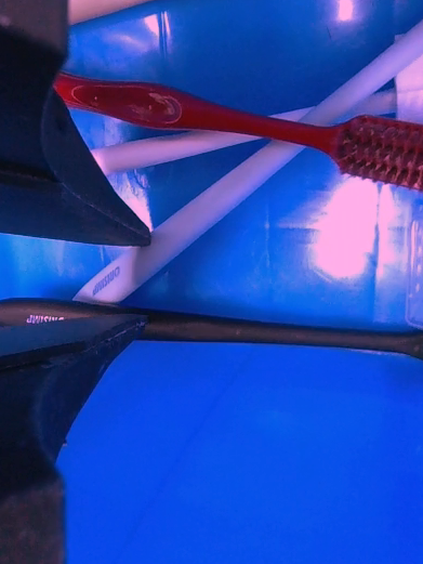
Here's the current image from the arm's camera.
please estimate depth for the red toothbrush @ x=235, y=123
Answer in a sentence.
From where the picture was taken, the red toothbrush @ x=235, y=123 is about 4.9 in away.

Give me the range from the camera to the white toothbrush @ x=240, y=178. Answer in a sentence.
Seen from the camera, the white toothbrush @ x=240, y=178 lies at a depth of 5.0 in.

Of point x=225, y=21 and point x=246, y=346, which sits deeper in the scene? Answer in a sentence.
Looking at point x=225, y=21 and point x=246, y=346, the one further back is point x=246, y=346.

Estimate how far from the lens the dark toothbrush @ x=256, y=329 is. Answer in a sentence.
The camera sees the dark toothbrush @ x=256, y=329 at a depth of 5.9 in.

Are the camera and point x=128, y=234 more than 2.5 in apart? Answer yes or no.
yes

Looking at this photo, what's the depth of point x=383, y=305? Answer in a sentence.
Relative to the camera, point x=383, y=305 sits at a depth of 5.3 in.

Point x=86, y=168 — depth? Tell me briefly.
Point x=86, y=168 lies at roughly 3.4 in from the camera.

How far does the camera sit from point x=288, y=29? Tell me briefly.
The scene depth at point x=288, y=29 is 4.8 in.

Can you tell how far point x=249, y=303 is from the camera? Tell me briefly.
Measured from the camera, point x=249, y=303 is 6.0 in away.

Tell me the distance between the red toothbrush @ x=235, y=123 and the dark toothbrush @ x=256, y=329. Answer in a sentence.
The actual distance between the red toothbrush @ x=235, y=123 and the dark toothbrush @ x=256, y=329 is close to 2.7 in.

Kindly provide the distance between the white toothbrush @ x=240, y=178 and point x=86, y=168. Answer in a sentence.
A string stretched from the white toothbrush @ x=240, y=178 to point x=86, y=168 would measure 2.1 in.

